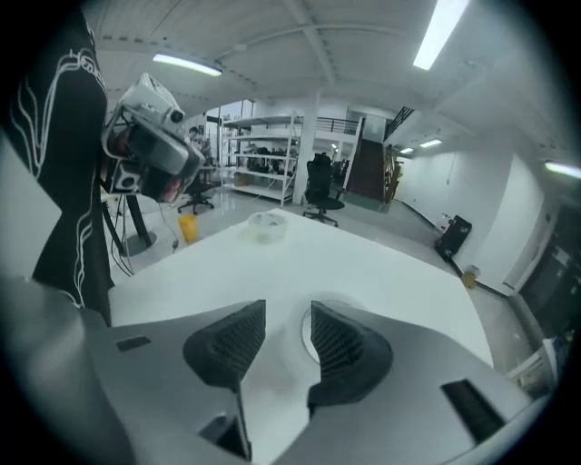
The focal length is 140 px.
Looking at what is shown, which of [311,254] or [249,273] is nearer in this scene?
[249,273]

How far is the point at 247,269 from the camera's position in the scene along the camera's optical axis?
0.258 meters

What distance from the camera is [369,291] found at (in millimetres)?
233

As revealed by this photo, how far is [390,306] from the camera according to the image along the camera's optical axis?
0.203m

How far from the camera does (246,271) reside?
0.833 feet

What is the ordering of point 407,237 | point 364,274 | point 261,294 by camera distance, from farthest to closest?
point 407,237 → point 364,274 → point 261,294

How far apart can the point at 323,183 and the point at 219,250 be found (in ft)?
6.114

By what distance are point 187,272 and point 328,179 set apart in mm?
2033

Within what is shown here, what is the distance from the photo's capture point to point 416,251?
180.4 cm

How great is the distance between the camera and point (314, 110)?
2014 millimetres

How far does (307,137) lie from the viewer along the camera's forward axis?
2.252m

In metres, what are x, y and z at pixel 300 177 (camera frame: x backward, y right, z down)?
(-2.620, 0.223, -1.127)

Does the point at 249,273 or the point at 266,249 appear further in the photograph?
the point at 266,249

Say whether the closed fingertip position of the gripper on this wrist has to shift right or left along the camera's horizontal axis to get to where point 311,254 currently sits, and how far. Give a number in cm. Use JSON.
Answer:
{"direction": "right", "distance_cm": 6.1}

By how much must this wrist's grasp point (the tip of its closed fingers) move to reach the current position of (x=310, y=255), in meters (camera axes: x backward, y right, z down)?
(-0.204, 0.056, -0.002)

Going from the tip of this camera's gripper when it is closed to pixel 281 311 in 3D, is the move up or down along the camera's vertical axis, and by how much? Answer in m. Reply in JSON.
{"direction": "down", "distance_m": 0.067}

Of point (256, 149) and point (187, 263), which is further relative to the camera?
point (256, 149)

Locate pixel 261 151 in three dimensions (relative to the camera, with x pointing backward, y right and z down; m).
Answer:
(-2.463, -0.538, -1.647)

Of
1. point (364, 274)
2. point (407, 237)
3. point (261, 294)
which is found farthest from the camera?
point (407, 237)

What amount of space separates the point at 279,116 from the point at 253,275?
104.56 inches

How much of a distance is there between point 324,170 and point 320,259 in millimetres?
1851

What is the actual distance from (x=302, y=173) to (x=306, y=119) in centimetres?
103.3

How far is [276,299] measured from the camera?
21.3cm

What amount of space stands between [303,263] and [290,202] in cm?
270.8

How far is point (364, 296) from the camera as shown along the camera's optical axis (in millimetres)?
224

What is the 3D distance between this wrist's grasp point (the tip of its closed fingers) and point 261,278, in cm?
14.8

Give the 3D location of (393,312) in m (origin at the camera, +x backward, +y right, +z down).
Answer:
(-0.191, 0.189, 0.143)
